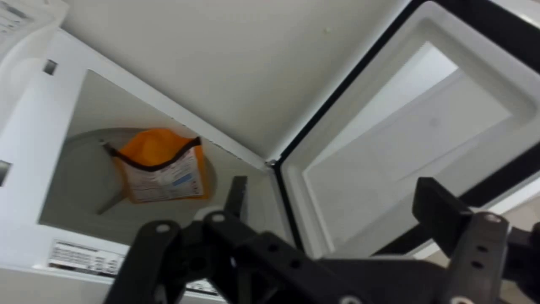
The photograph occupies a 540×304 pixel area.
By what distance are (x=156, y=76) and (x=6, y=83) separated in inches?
7.96

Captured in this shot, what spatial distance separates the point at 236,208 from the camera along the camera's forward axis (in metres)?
0.125

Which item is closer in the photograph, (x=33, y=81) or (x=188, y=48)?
(x=33, y=81)

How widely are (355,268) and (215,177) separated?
50.0 centimetres

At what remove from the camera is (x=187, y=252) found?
111 mm

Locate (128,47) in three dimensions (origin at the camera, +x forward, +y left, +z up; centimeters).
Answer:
(41.9, 19.4, 14.4)

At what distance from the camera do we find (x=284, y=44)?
18.23 inches

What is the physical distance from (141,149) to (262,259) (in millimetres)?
458

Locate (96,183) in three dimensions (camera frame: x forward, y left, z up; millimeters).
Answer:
(477, 270, -46)

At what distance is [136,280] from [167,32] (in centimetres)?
39.9

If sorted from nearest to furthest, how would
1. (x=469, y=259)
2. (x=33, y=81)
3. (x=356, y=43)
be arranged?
(x=469, y=259), (x=33, y=81), (x=356, y=43)

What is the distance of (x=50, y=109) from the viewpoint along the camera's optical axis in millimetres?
339

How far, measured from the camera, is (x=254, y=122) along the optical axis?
567mm

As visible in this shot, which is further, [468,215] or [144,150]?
[144,150]

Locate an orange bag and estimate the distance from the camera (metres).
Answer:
(162, 148), 0.501 metres

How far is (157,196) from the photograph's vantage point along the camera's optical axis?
0.530 metres

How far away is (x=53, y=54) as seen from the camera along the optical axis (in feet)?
1.200

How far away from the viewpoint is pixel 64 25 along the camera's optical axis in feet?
1.265
